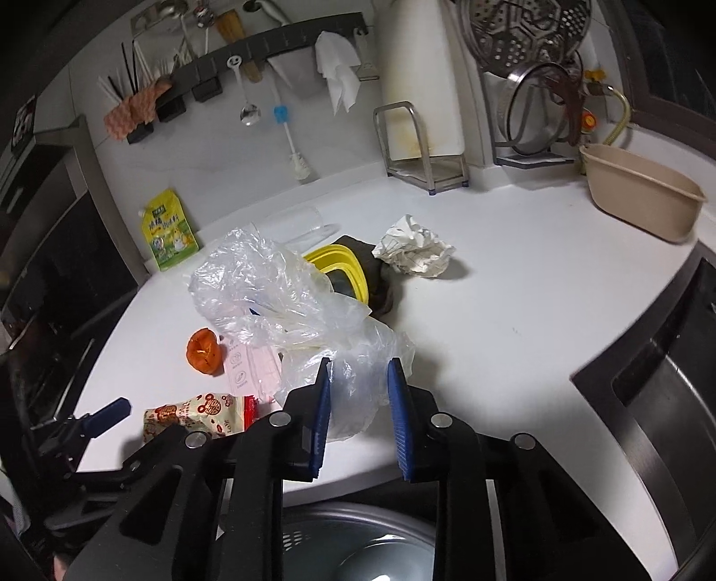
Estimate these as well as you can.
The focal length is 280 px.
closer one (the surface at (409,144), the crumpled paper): The crumpled paper.
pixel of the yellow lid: (345,268)
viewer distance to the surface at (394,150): 0.514 m.
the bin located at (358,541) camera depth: 0.156 m.
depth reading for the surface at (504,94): 0.268 m.
